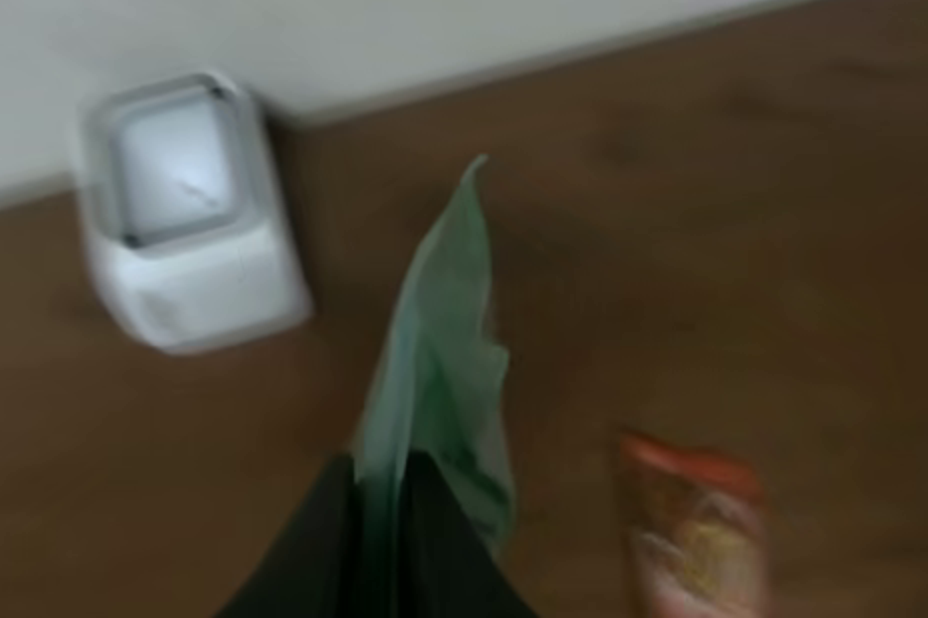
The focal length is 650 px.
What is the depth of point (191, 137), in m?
0.321
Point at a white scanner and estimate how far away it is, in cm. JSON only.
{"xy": [189, 209], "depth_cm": 31.2}
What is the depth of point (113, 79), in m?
0.381
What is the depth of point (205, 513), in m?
0.300
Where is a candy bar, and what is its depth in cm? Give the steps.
Pixel: (689, 521)
Edges: (623, 525), (767, 525)
Size in the image = 767 - 623 = 144 px
Physical size ~ 6.2 cm
Distance from the camera = focal length * physical size / size in the image = 650 * 6.2 / 144 = 28.0 cm
